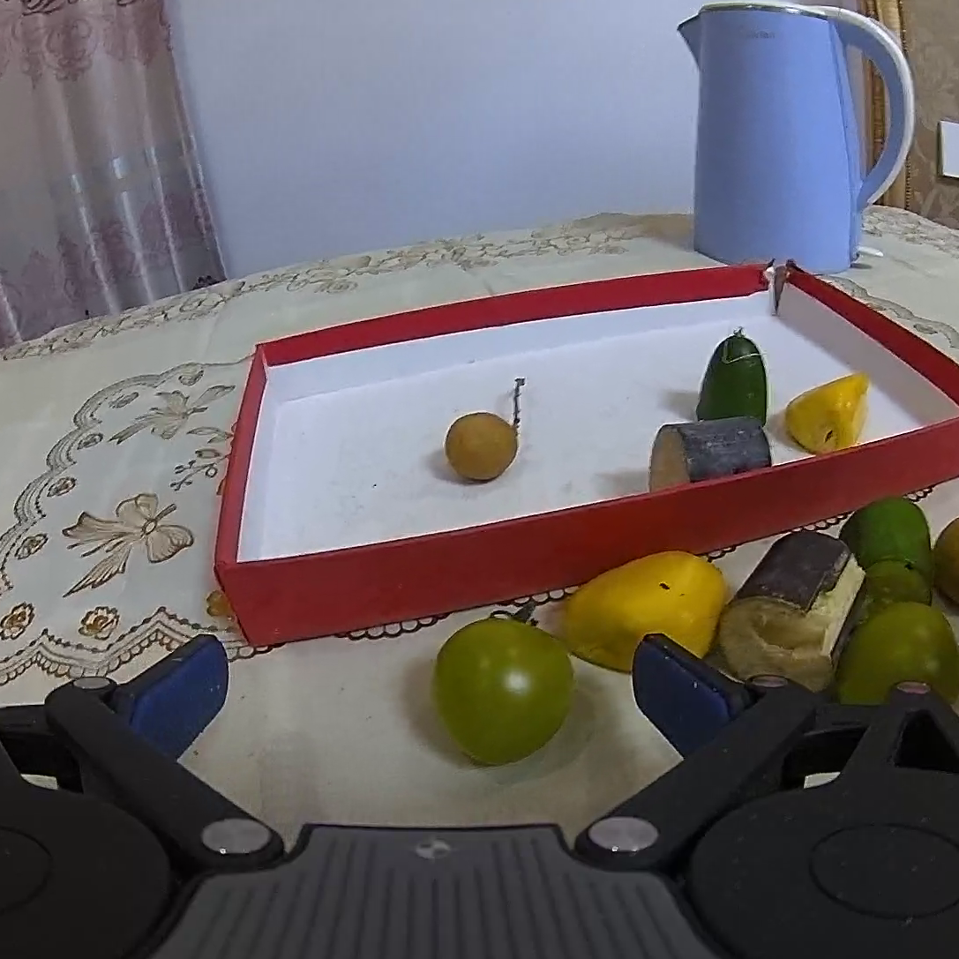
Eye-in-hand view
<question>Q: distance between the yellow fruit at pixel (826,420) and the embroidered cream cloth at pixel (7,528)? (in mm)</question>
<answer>381 millimetres</answer>
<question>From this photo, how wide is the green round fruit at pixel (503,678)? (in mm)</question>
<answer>34 millimetres</answer>
